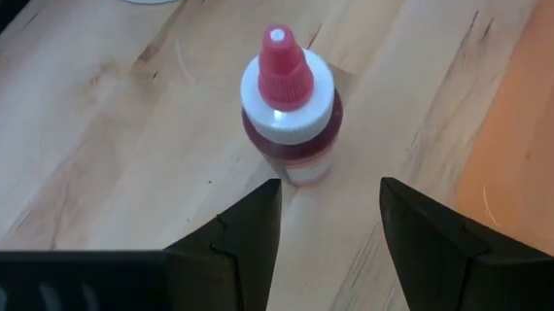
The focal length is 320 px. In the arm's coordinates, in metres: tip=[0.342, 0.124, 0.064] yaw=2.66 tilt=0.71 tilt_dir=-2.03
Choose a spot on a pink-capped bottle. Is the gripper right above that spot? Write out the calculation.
Pink-capped bottle: pixel (288, 107)
Where the gripper would land: (326, 216)
Gap right in the image ≈ -0.014 m
Gap up in the image ≈ 0.019 m
Image right, in the arm's axes = (cos(yaw), sin(yaw)) = (cos(2.66), sin(2.66)) = (-0.886, 0.463)
Image up, in the arm's axes = (-sin(yaw), cos(yaw)) = (-0.463, -0.886)
Move = gap right × image right + gap up × image up = -0.014 × (-0.886, 0.463) + 0.019 × (-0.463, -0.886) = (0.004, -0.023) m
Goal = tip + move = (0.342, 0.124) + (0.004, -0.023) = (0.346, 0.101) m
Distance to move = √(0.004² + (-0.023)²) = 0.023 m
Lined up (within 0.02 m)? 0.023 ≥ 0.02, so no
